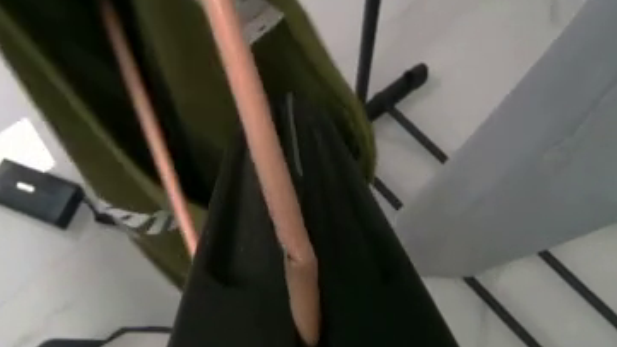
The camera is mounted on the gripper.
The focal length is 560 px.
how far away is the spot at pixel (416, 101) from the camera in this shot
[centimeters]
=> 127.5 cm
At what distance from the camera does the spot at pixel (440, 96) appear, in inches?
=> 50.4 in
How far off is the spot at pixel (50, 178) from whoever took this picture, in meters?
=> 1.133 m
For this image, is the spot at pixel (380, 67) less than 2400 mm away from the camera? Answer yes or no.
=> yes
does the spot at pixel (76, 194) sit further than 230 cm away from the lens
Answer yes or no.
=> no
